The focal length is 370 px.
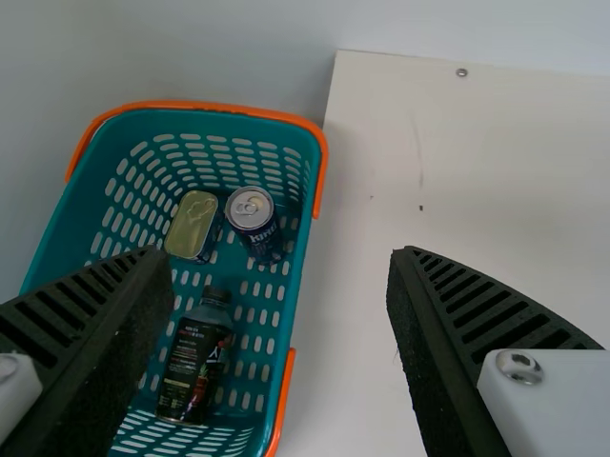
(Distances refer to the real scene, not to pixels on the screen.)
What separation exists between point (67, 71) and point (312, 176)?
391 millimetres

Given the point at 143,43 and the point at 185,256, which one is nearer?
the point at 185,256

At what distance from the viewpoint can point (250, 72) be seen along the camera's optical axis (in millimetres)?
586

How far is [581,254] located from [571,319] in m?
0.073

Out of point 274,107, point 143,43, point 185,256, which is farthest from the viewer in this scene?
point 274,107

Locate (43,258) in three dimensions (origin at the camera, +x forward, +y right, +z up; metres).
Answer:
(0.359, -0.255, -0.035)

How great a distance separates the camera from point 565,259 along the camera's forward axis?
0.397 m

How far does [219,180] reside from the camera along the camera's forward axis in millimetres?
566

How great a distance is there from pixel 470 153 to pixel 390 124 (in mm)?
103

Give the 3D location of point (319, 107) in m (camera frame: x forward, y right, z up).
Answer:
(0.625, 0.025, 0.195)

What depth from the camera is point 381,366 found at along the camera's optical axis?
0.366 metres

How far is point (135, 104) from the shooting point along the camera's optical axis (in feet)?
1.461

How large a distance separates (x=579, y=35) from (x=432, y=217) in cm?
28.0

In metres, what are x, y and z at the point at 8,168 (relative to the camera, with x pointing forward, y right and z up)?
(0.459, -0.370, 0.067)

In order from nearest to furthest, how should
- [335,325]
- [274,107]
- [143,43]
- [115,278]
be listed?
[115,278], [335,325], [143,43], [274,107]

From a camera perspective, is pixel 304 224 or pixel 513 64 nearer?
pixel 304 224

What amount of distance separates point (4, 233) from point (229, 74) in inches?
15.17

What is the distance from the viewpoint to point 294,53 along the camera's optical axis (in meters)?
0.534

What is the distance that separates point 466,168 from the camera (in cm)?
44.1

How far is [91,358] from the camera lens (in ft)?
0.241

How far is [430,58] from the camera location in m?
0.500

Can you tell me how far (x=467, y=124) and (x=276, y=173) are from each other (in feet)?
0.838

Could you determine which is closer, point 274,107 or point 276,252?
point 276,252
